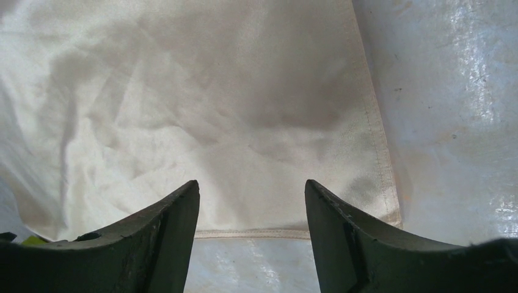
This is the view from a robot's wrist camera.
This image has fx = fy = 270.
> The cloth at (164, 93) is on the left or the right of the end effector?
left
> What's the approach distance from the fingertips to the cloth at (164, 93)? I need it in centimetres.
7.3 cm
